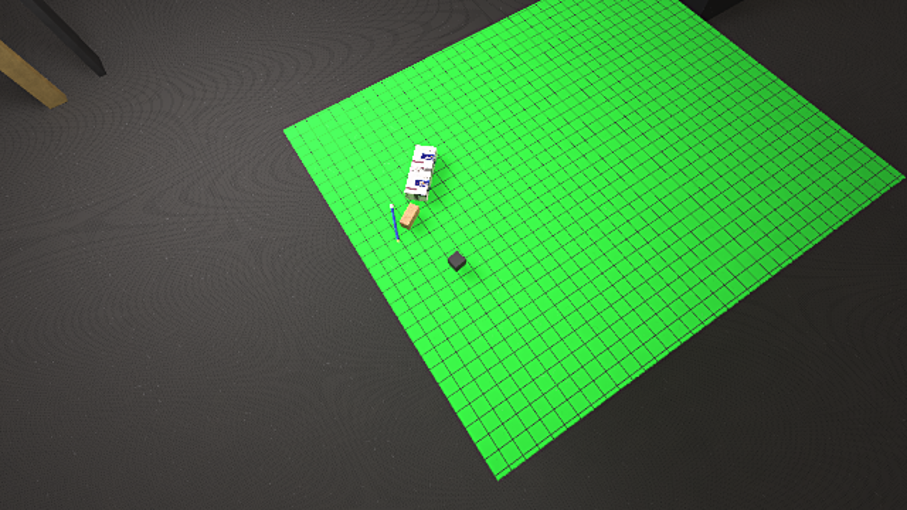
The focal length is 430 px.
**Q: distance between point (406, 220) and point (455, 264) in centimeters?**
Around 18.7 cm.

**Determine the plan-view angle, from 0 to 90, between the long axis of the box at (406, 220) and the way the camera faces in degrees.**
Around 30 degrees.

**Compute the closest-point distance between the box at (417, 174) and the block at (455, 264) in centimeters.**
Around 18.5 cm.

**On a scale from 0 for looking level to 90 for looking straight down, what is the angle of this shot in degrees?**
Around 67 degrees.

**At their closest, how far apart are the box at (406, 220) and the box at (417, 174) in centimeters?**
Around 2.6 cm.

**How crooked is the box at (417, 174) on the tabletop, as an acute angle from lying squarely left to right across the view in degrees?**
Around 80 degrees.

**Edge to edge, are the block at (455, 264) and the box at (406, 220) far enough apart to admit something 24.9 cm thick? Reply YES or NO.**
NO.

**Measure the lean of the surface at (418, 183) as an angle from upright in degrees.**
Around 90 degrees.

